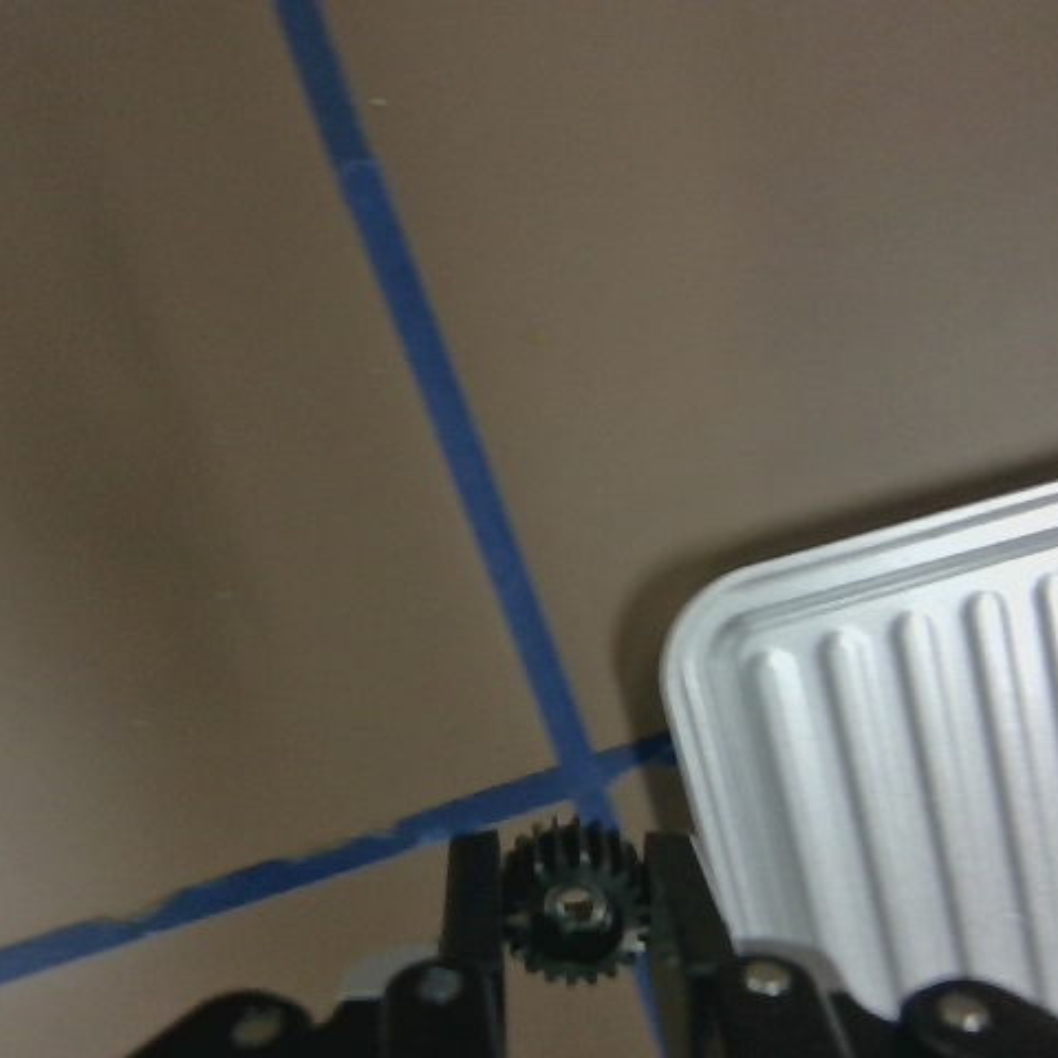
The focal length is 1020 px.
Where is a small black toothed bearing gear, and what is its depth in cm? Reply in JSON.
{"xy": [571, 880], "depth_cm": 14.7}
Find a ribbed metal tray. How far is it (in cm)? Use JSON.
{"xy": [935, 715], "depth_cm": 28.4}
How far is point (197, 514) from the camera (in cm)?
26.7
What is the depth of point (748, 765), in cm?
28.5
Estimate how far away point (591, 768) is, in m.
0.28
